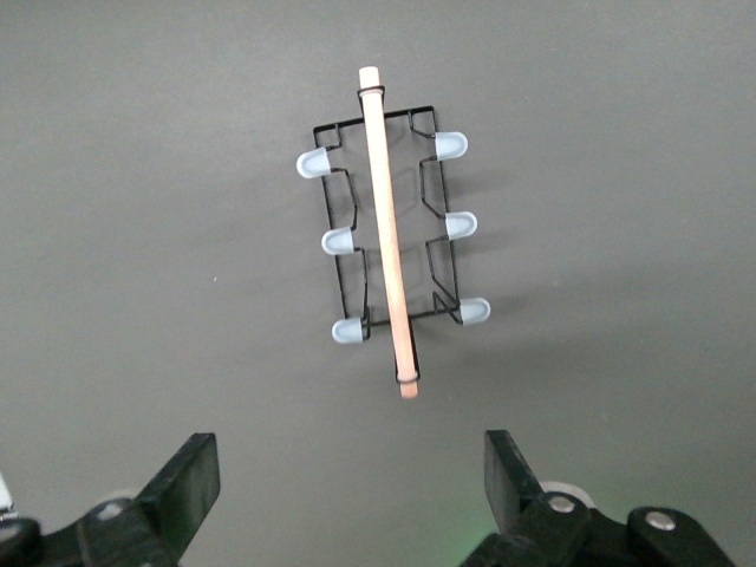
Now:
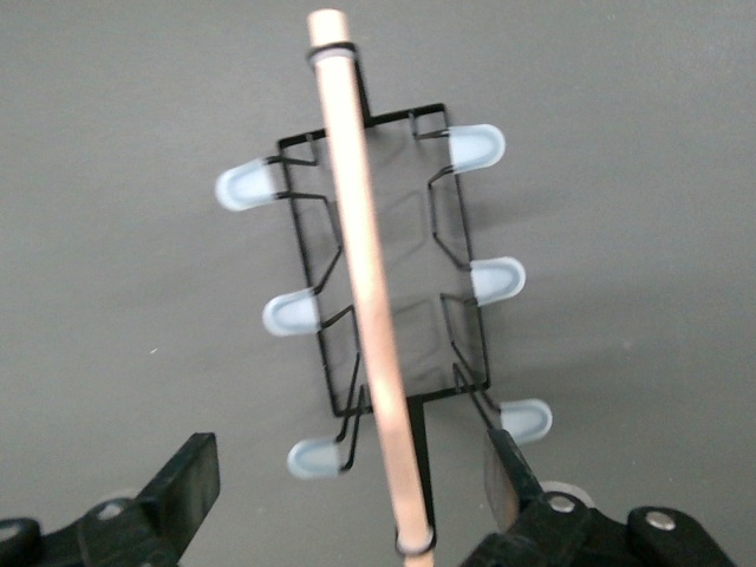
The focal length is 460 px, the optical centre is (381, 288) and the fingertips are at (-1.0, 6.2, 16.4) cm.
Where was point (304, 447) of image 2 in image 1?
[340, 324]
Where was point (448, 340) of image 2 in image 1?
[430, 275]
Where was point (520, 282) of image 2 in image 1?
[474, 226]
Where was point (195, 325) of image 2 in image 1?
[247, 260]
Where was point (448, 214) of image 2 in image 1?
[433, 185]
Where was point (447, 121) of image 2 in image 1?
[434, 118]
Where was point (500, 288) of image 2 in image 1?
[462, 229]
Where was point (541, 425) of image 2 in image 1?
[483, 313]
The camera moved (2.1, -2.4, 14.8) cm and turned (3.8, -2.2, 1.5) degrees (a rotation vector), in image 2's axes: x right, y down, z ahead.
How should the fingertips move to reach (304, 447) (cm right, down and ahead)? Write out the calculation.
Same point in image 1: (340, 324)
Lens distortion: small
Without the rotation = (340, 324) rotated by (-3.8, 2.2, -1.5) degrees = (359, 356)
Parallax in y = 356 - 447 = -91 px
Pixels from centre = 356 - 288 = 68 px
Depth = (focal length · move down - pixels from centre · move ahead) / parallax = (460 · (-2.4) - 68 · 14.8) / (-91) = (-1104 - 1006.4) / (-91) = -2110.4 / (-91) = 23.2 cm
Right of the camera = (x - centre x) · depth / focal length = (304 - 381) · 23.2 / 460 = -3.9 cm
Down from the camera = (y - centre y) · depth / focal length = (447 - 288) · 23.2 / 460 = 8.0 cm
From the fingertips = (right, down, depth) - fingertips = (-3.9, 8.0, 23.2) - (-1.0, 6.2, 16.4) = (-2.9, 1.8, 6.8) cm
Between the fingers? no
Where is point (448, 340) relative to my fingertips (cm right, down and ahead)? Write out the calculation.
Same point in image 1: (430, 275)
Lens distortion: small
Without the rotation = (430, 275) rotated by (-3.8, 2.2, -1.5) degrees = (448, 304)
Parallax in y = 304 - 340 = -36 px
Pixels from centre = 304 - 288 = 16 px
Depth = (focal length · move down - pixels from centre · move ahead) / parallax = (460 · (-2.4) - 16 · 14.8) / (-36) = (-1104 - 236.8) / (-36) = -1340.8 / (-36) = 37.2 cm
Right of the camera = (x - centre x) · depth / focal length = (448 - 381) · 37.2 / 460 = 5.4 cm
Down from the camera = (y - centre y) · depth / focal length = (340 - 288) · 37.2 / 460 = 4.2 cm
From the fingertips = (right, down, depth) - fingertips = (5.4, 4.2, 37.2) - (-1.0, 6.2, 16.4) = (6.4, -2.0, 20.8) cm
Between the fingers? no
